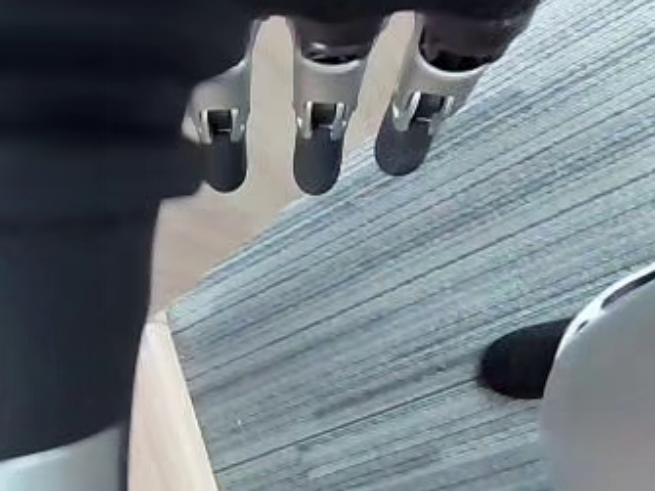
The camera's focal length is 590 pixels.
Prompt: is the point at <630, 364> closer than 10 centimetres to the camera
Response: No

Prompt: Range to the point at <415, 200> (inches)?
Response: 25.6

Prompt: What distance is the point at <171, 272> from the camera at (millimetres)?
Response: 598

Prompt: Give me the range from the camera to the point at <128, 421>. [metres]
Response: 0.061

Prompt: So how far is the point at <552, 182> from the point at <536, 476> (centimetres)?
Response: 27.4

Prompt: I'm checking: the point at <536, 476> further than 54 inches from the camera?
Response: No

